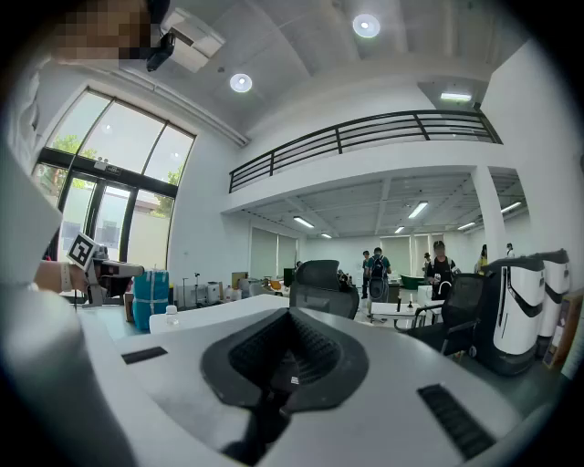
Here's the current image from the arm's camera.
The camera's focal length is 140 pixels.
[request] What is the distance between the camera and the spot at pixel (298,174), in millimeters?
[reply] about 2226 millimeters
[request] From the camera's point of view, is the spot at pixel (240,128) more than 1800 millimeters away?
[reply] yes
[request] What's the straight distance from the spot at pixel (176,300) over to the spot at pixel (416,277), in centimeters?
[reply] about 774.6 centimeters
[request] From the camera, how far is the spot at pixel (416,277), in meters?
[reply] about 4.345 meters
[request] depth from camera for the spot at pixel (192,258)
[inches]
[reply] about 108.7 inches
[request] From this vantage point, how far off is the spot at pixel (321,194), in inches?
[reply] about 115.2 inches
